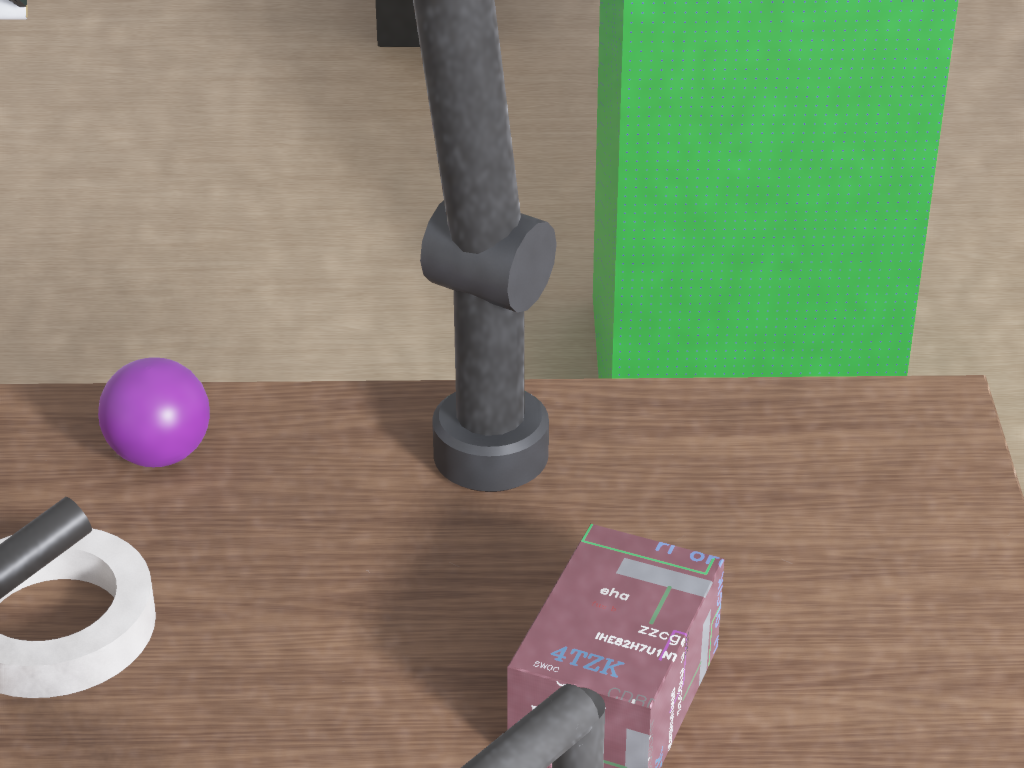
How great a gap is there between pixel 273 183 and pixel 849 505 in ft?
6.276

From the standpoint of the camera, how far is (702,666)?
114.8 centimetres

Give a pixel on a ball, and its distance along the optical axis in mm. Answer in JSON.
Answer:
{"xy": [154, 412], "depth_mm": 1260}

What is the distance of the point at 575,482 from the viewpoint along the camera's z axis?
4.235ft

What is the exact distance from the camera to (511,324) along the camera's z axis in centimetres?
122.8

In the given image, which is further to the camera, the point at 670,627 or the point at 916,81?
the point at 916,81

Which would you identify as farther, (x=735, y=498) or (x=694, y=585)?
(x=735, y=498)

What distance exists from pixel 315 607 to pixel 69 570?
144 mm

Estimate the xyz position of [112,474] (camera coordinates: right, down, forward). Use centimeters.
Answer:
(-24.3, 5.5, 129.8)

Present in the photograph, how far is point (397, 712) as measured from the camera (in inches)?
44.81

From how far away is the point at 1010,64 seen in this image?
10.977 ft

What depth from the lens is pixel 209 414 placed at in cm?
129.6

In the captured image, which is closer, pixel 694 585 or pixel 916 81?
pixel 694 585

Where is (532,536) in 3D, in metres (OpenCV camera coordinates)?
(0.012, 0.090, 1.251)

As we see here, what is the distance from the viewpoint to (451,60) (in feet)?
3.589

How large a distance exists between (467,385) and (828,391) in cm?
25.3

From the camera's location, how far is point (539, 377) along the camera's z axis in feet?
8.851

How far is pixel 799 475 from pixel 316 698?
33.7 cm
